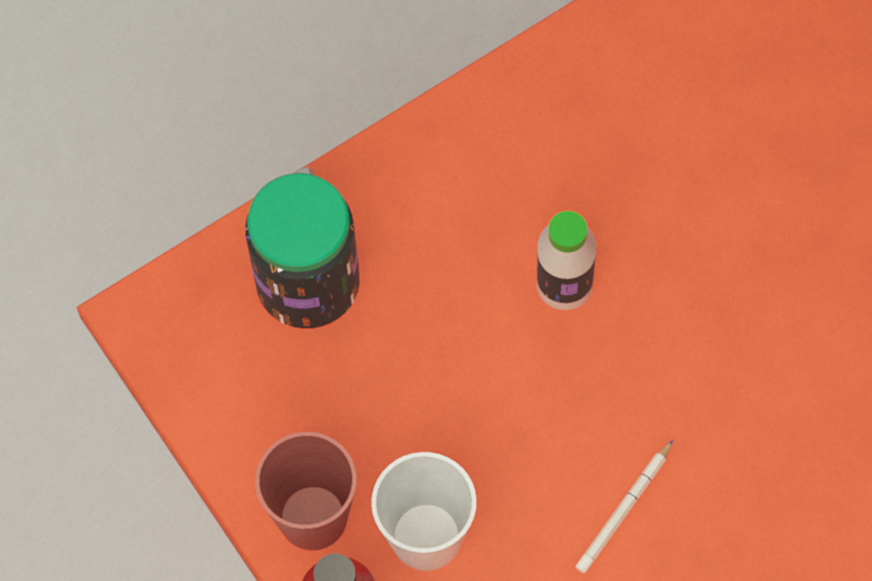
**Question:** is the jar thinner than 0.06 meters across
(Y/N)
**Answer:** N

